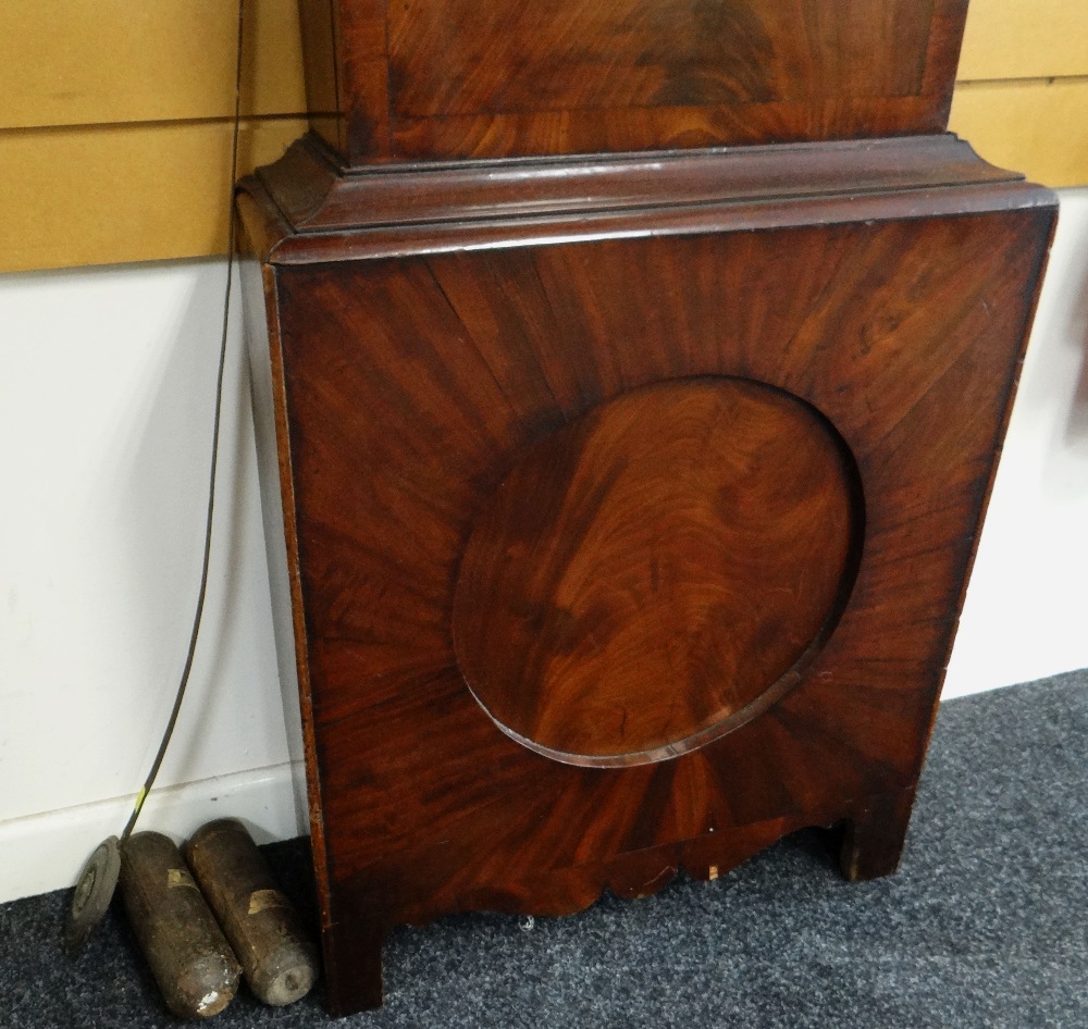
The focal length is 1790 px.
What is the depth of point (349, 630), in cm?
123.0
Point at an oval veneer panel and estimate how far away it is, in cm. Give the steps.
Position in the image: (658, 570)
Endpoints: (489, 710), (831, 430)
Size in pixels = √((831 − 489)² + (710 − 430)²) = 442 px
Physical size ≈ 32.3 cm
Depth = focal length × physical size ÷ size in pixels = 1790 × 32.3 ÷ 442 = 130.8 cm
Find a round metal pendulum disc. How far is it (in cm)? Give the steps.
Position in the image: (93, 894)
Endpoints: (69, 953), (115, 837)
Size in pixels = √((115 − 69)² + (953 − 837)²) = 125 px
Physical size ≈ 10.1 cm
Depth = focal length × physical size ÷ size in pixels = 1790 × 10.1 ÷ 125 = 144.6 cm
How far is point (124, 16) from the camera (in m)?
1.250
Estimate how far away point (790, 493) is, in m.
1.313
